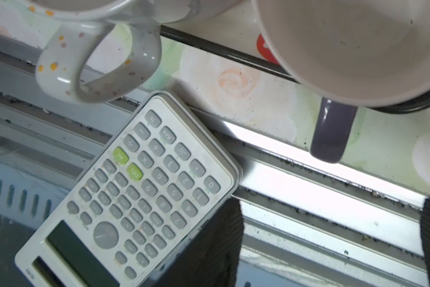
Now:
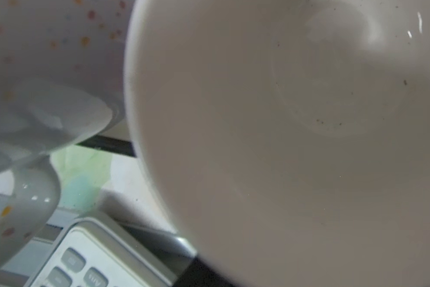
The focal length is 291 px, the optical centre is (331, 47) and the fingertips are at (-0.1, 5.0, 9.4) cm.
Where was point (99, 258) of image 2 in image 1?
[171, 120]
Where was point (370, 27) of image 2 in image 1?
out of view
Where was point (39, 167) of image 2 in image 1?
[154, 33]
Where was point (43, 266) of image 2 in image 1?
[130, 122]
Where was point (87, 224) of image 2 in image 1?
[164, 95]
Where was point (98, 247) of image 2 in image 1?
[171, 112]
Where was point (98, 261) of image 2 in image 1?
[171, 122]
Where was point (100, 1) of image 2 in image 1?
out of view
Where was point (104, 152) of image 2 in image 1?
[179, 44]
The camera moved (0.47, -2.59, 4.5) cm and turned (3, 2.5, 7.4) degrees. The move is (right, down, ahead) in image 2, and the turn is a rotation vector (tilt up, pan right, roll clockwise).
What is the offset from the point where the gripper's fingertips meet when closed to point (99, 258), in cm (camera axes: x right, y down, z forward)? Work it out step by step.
Same point in image 1: (171, 120)
Lens distortion: small
Corrected for the turn = (171, 120) rotated by (-3, -2.5, -7.4) degrees = (164, 160)
Disparity in y = 160 - 258 = -98 px
Pixels from centre = 160 - 47 = 113 px
Depth = (focal length × move down - pixels from centre × move ahead) / disparity = (291 × (-2.59) - 113 × 4.5) / (-98) = (-753.69 - 508.5) / (-98) = -1262.19 / (-98) = 12.9 cm
Right of the camera ≈ -10.3 cm
Down from the camera ≈ 8.7 cm
Offset = (right, down, depth) - fingertips = (-10.3, 8.7, 12.9) - (-0.1, 5.0, 9.4) = (-10.2, 3.7, 3.5) cm
Would the fingertips close on that exact spot? no
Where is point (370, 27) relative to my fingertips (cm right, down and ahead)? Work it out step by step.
Same point in image 1: out of view, so can't triangulate
Estimated depth ≈ 13.5 cm
Right of the camera = (x - centre x) × depth / focal length = (370 - 331) × 13.5 / 291 = 1.8 cm
Down from the camera = (y - centre y) × depth / focal length = (27 - 47) × 13.5 / 291 = -0.9 cm
Offset = (right, down, depth) - fingertips = (1.8, -0.9, 13.5) - (-0.1, 5.0, 9.4) = (1.9, -5.9, 4.1) cm
Would the fingertips close on that exact spot? no
